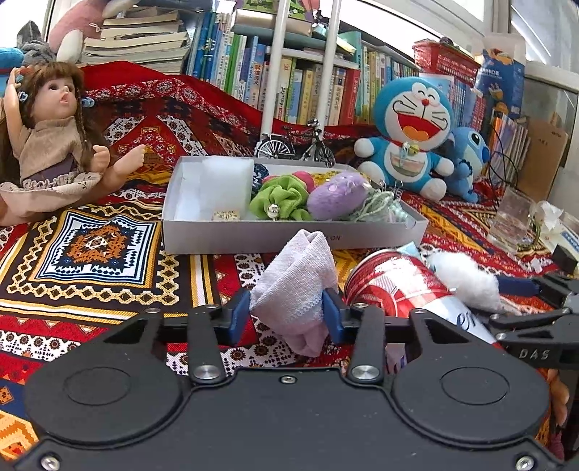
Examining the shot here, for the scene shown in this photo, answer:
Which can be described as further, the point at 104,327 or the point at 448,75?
the point at 448,75

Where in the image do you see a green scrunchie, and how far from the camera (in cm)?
(282, 199), 27.8 cm

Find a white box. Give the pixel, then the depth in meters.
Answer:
[253, 236], 0.237 meters

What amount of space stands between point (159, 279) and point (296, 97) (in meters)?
0.463

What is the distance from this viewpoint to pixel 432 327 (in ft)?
0.274

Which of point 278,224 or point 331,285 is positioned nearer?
point 331,285

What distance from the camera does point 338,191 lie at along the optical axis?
0.261 metres

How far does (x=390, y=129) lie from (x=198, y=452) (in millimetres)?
530

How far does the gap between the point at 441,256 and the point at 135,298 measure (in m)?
0.265

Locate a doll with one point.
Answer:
[51, 152]

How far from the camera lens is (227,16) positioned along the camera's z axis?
0.358 m

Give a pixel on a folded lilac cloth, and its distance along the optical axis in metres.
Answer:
(297,283), 0.146 metres

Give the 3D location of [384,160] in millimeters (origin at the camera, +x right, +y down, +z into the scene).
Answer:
(190, -134, 498)

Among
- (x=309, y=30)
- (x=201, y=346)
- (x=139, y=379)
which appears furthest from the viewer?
(x=309, y=30)

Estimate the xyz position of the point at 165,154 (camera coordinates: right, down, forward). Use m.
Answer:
(-0.202, -0.123, 0.404)

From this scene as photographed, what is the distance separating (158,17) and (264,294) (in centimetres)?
49.1

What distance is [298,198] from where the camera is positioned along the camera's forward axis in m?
0.278

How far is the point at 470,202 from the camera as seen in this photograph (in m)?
0.566

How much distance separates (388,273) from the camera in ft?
0.497

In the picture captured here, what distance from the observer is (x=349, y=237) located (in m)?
0.268

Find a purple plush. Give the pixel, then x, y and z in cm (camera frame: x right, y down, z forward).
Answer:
(337,196), at (4.8, -3.2, 26.1)

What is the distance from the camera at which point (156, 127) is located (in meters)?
0.391
